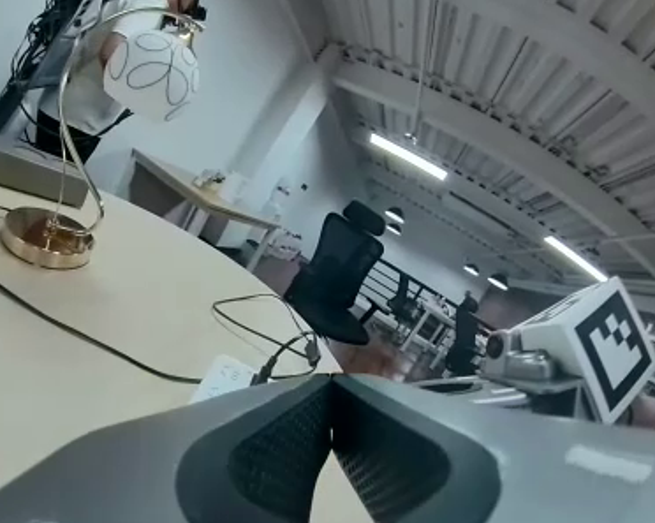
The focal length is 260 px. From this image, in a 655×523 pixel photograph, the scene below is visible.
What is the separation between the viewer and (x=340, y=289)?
174.8 centimetres

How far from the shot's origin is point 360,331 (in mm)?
1543

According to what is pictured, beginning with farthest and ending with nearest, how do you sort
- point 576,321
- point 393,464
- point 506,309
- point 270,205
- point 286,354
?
point 506,309 → point 270,205 → point 286,354 → point 576,321 → point 393,464

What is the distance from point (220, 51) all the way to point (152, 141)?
34.49 inches

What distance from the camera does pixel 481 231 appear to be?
4132 mm

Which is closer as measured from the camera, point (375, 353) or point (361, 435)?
point (361, 435)

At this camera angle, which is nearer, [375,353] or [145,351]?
[145,351]

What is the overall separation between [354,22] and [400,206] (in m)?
3.074

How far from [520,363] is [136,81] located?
0.447 meters

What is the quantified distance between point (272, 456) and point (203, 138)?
8.252ft

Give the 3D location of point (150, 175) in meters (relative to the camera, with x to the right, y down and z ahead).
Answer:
(-1.391, -0.664, 1.814)

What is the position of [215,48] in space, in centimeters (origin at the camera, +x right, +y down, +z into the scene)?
(-86.0, -160.7, 159.5)

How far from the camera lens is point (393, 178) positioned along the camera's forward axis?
4.573m

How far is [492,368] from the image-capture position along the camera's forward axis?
0.164 m

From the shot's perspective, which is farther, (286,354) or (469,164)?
(469,164)

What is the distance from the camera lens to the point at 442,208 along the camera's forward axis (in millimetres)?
4294

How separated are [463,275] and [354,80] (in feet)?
11.520

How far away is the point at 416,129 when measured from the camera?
2.687 metres

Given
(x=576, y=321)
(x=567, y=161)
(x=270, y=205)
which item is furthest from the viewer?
(x=270, y=205)

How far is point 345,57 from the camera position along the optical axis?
103.98 inches

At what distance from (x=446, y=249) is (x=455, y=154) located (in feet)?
5.555

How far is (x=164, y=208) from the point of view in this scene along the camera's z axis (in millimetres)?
2097

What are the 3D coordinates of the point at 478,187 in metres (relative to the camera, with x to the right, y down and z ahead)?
(2.263, -1.102, 3.582)
